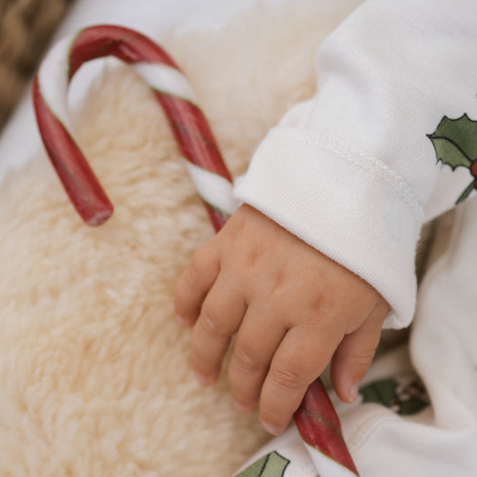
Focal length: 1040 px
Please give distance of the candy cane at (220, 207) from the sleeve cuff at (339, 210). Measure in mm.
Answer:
Roughly 35 millimeters.
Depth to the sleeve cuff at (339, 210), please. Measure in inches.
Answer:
Roughly 9.6 inches.
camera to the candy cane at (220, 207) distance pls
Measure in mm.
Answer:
Roughly 265 millimeters.
